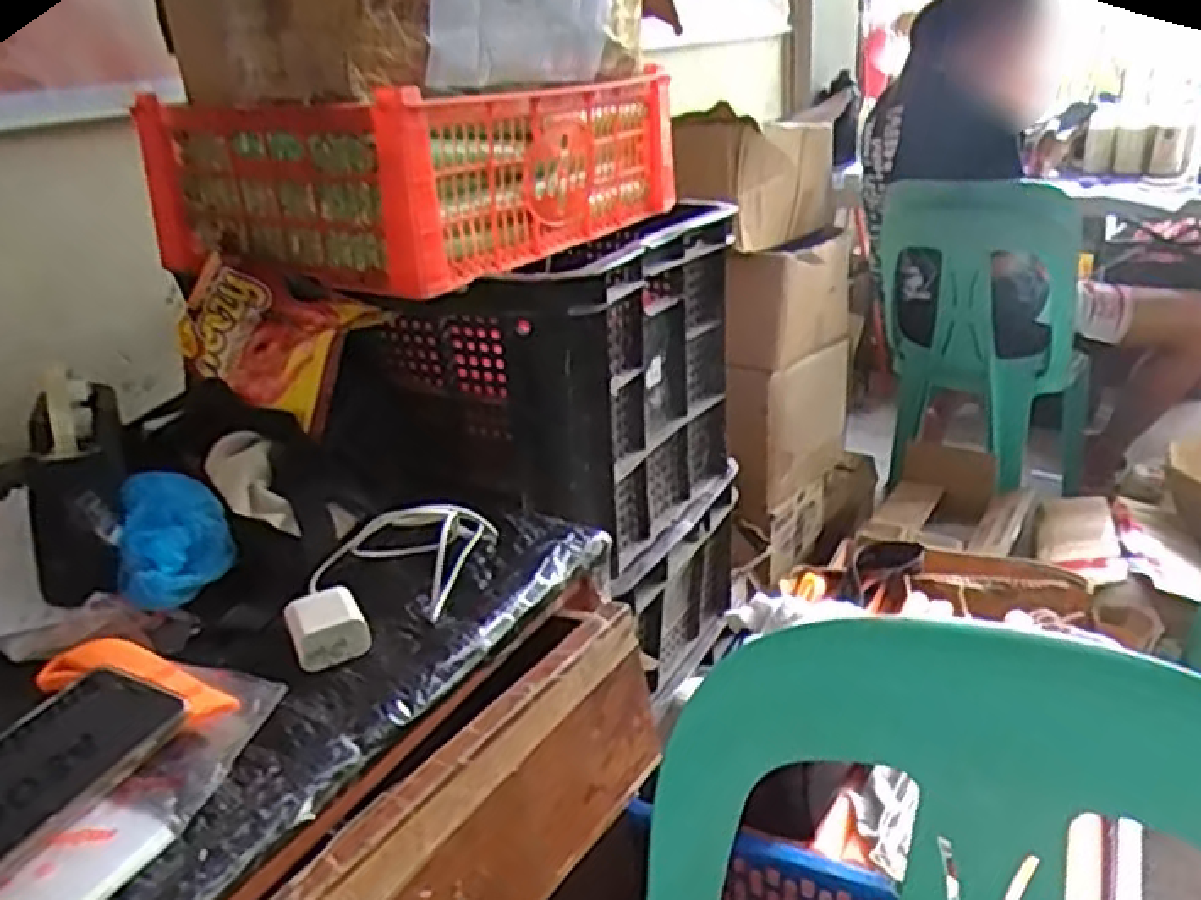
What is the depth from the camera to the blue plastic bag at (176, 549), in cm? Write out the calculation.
Edges: (169, 471), (169, 611)
True span parallel to the image plane ≈ 9.4 cm
Span in the image = 611 − 471 = 140 px
Focal length ≈ 950 px
Depth = focal length × true span / span in the image = 950 × 9.4 / 140 = 63.8 cm
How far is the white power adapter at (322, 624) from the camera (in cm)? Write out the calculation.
Edges: (291, 641), (365, 617)
True span parallel to the image plane ≈ 4.8 cm
Span in the image = √((365 − 291)² + (641 − 617)²) = 78 px
Depth = focal length × true span / span in the image = 950 × 4.8 / 78 = 58.5 cm
